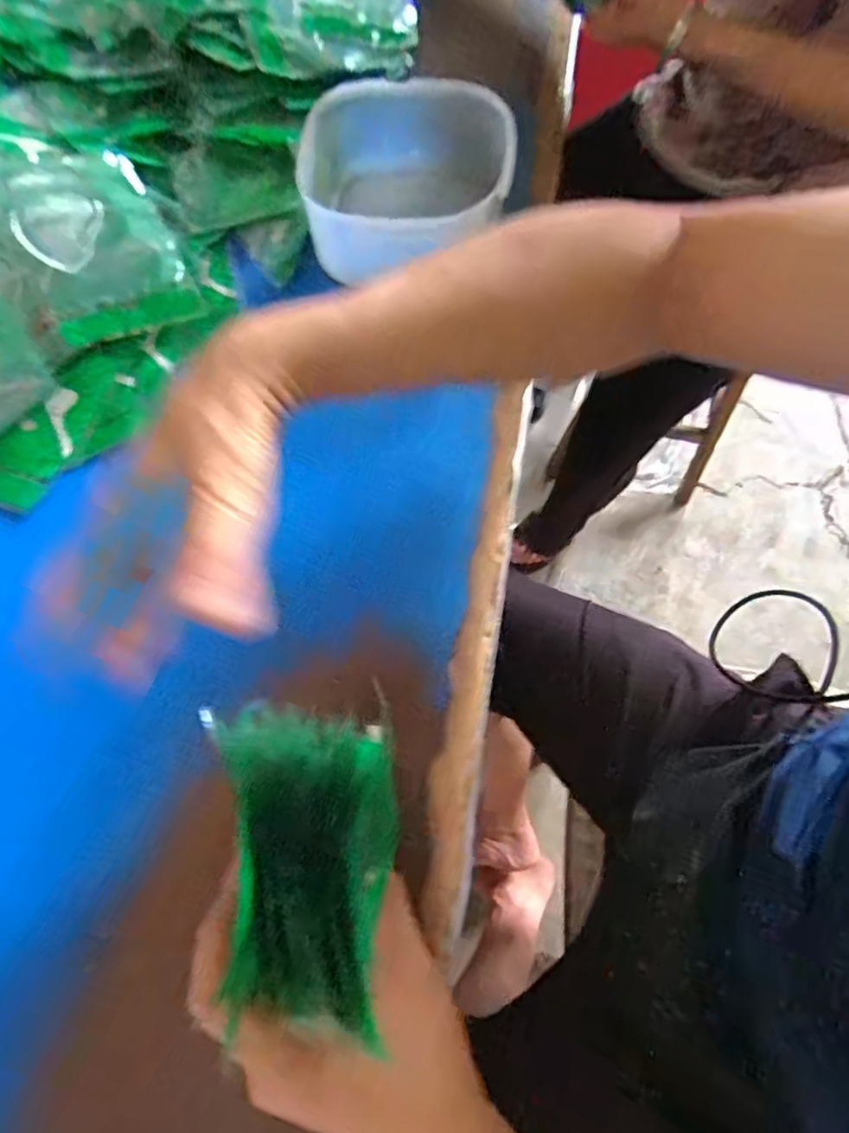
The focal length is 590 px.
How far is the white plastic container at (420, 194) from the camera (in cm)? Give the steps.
Edge pixels: (295, 178), (513, 178)
True size ≈ 17.9 cm
Apparent size = 513 − 295 = 218 px
Depth = focal length × true size ÷ apparent size = 590 × 17.9 ÷ 218 = 48.4 cm
